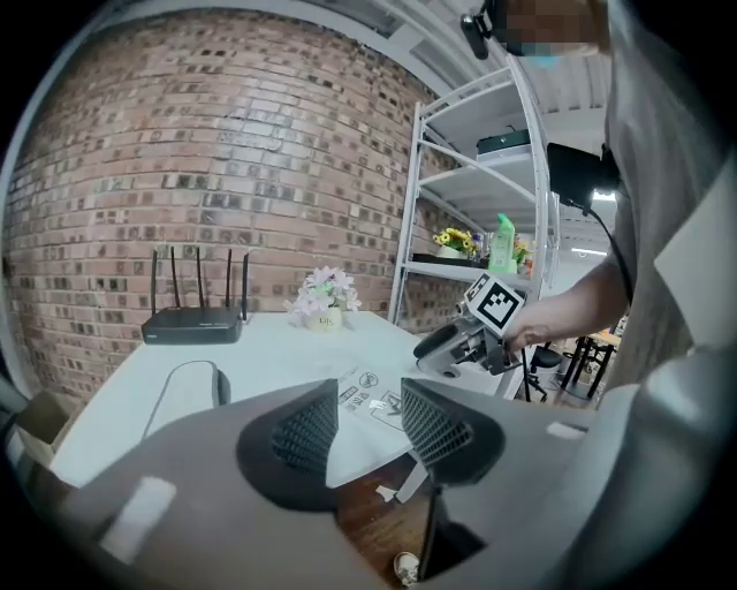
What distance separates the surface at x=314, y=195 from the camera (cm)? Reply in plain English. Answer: The surface at x=314, y=195 sits 61.4 centimeters from the camera.
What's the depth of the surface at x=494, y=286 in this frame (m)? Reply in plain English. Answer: The surface at x=494, y=286 is at a depth of 0.215 meters.
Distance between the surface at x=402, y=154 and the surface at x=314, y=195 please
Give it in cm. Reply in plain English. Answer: Between the surface at x=402, y=154 and the surface at x=314, y=195, the distance is 54.9 centimeters.
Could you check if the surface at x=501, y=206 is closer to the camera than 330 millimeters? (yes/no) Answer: No.
